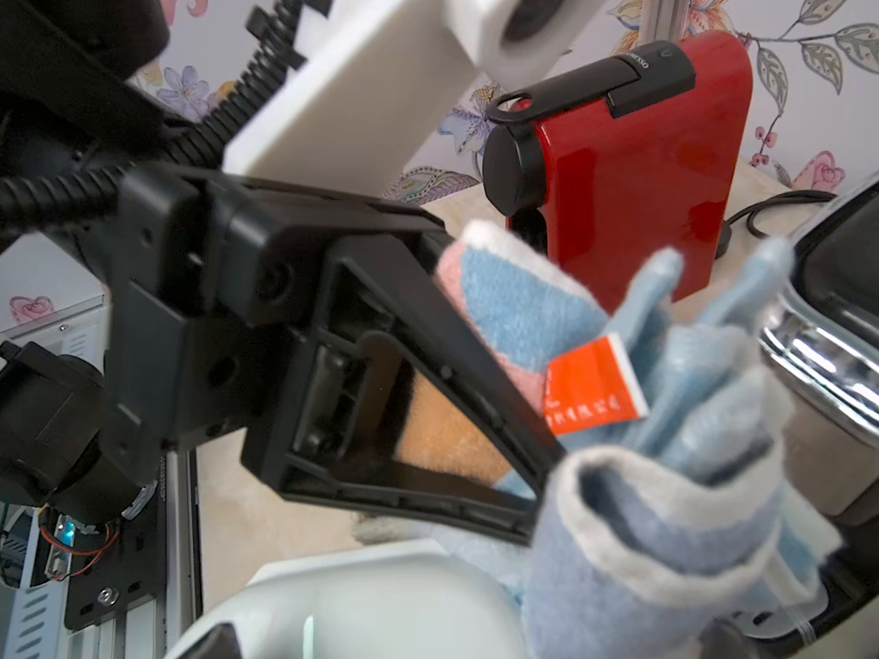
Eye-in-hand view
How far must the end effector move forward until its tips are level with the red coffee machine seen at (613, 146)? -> 30.7 cm
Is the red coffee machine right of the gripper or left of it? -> Right
